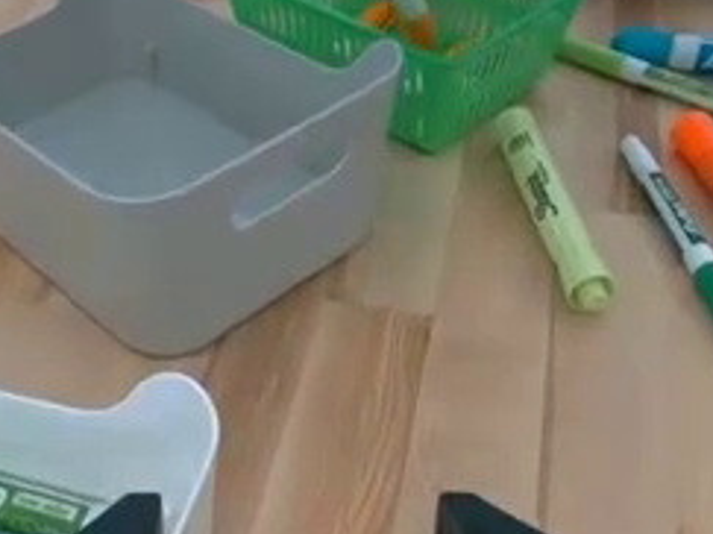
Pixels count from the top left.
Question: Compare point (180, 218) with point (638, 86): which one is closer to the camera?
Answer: Point (180, 218).

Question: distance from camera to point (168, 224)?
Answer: About 30.8 centimeters.

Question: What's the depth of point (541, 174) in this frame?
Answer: About 42.0 centimeters.

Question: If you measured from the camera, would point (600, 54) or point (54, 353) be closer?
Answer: Point (54, 353).

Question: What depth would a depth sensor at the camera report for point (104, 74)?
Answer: About 48.8 centimeters.

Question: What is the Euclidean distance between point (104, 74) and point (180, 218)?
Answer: About 21.0 centimeters.

